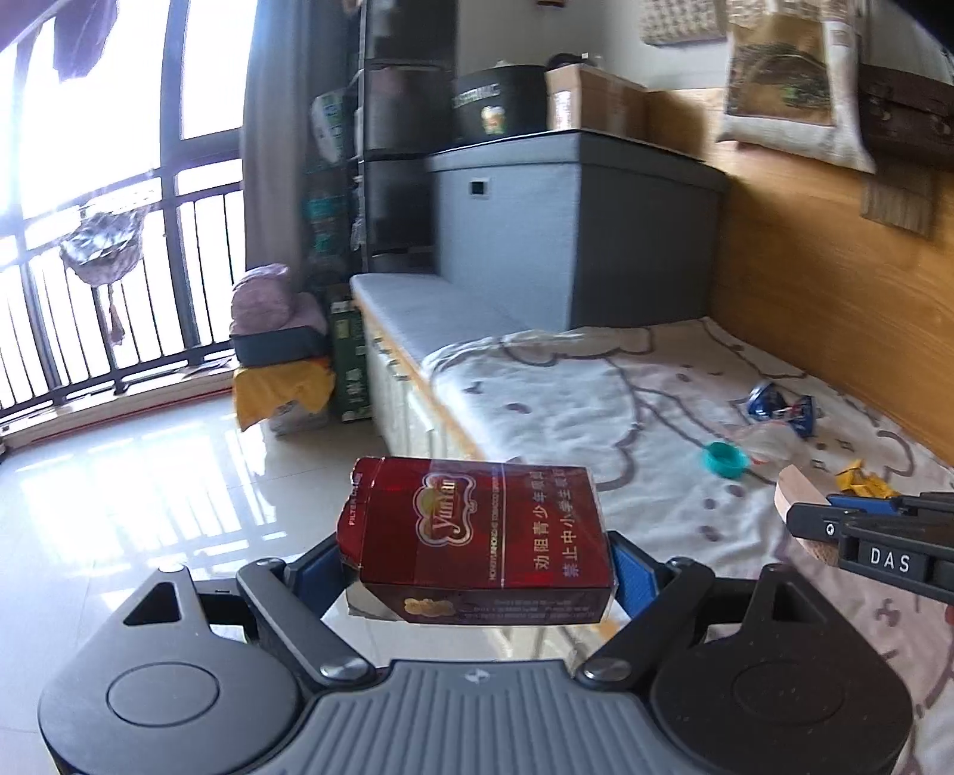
Compute the real length of the red cigarette pack. In cm, please. Answer in JSON.
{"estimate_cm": 7.9}

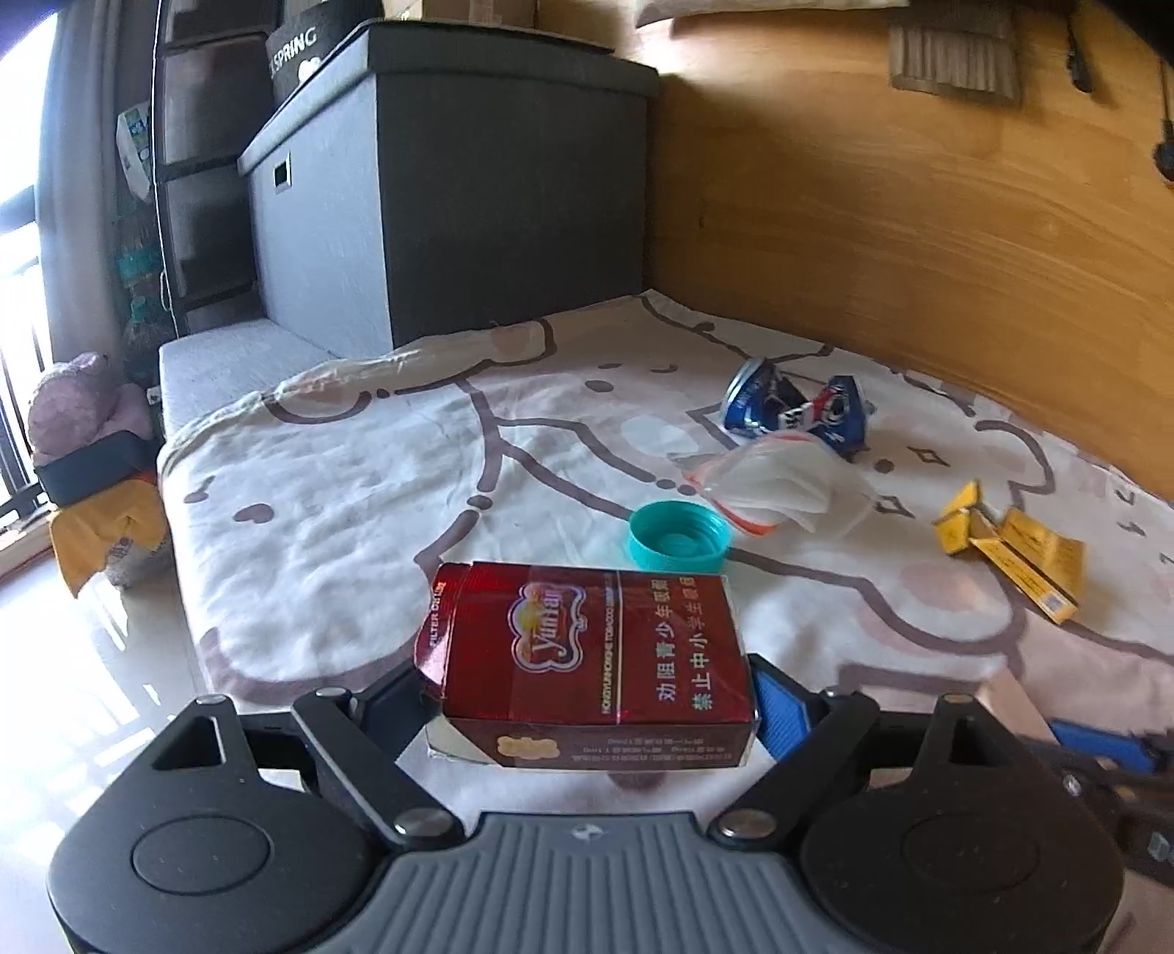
Compute the real length of the red pack. In cm, please. Answer in JSON.
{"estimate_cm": 7.9}

